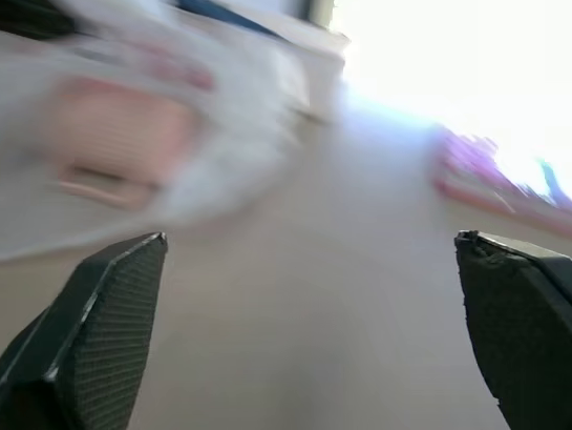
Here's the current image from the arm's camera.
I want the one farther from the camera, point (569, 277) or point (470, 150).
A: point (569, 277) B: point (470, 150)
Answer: B
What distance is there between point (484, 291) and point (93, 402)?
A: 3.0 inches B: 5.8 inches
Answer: A
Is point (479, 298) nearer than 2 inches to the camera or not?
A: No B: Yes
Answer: A
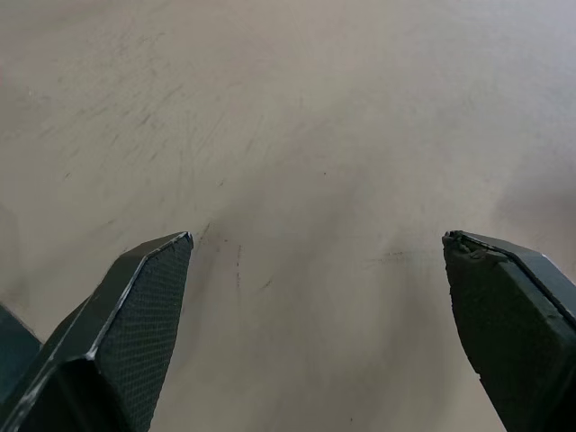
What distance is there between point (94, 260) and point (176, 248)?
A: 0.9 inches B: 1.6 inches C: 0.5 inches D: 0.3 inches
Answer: B
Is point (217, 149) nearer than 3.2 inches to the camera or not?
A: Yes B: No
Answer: B
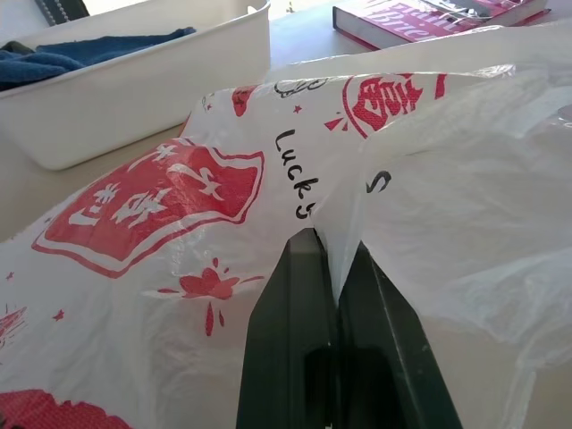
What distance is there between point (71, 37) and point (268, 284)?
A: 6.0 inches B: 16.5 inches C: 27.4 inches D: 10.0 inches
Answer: B
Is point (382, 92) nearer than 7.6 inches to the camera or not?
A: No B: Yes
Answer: B
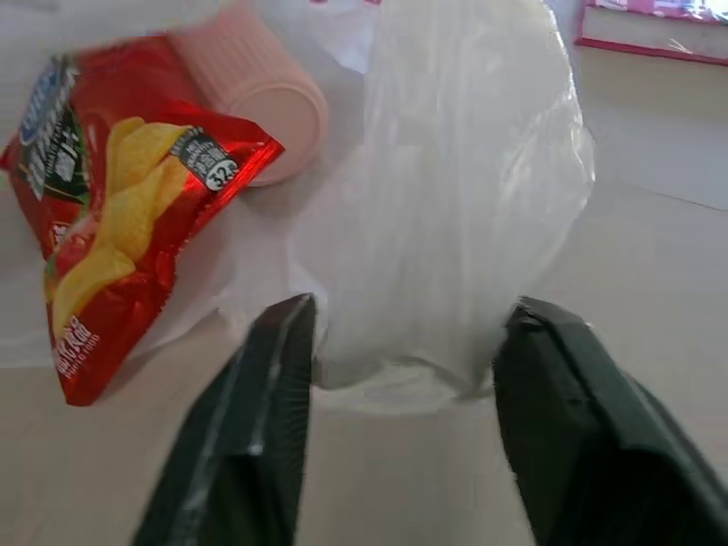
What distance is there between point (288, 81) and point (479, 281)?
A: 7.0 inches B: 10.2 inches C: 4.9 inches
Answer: A
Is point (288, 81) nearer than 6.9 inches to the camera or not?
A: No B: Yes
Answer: A
